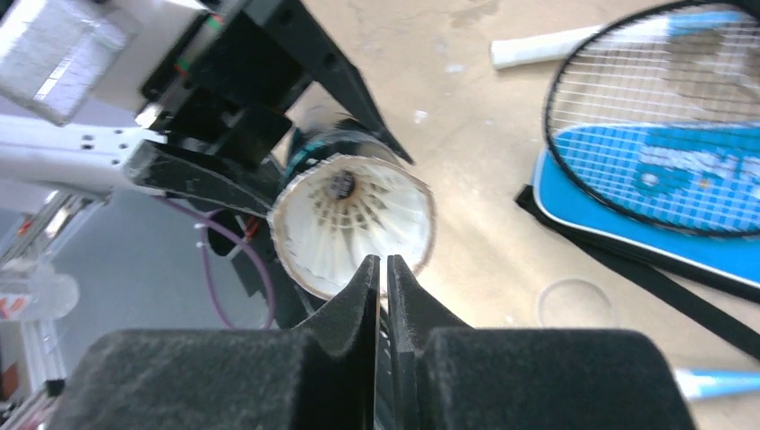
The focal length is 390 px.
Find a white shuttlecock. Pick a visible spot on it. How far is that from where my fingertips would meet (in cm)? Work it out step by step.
Where the fingertips would meet: at (383, 261), depth ≈ 15.0 cm
White shuttlecock: at (354, 224), depth ≈ 19.8 cm
Forward = object depth - fingertip depth = 19.8 - 15.0 = 4.8 cm
Right of the fingertips ≈ -1.5 cm
Down from the fingertips ≈ -1.4 cm
Total distance = √(forward² + right² + down²) = √(4.8² + (-1.5)² + (-1.4)²) = 5.2 cm
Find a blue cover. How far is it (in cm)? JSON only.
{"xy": [609, 241], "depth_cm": 34.2}
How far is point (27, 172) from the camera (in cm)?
36.4
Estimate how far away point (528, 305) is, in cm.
37.3
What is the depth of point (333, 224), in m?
0.19
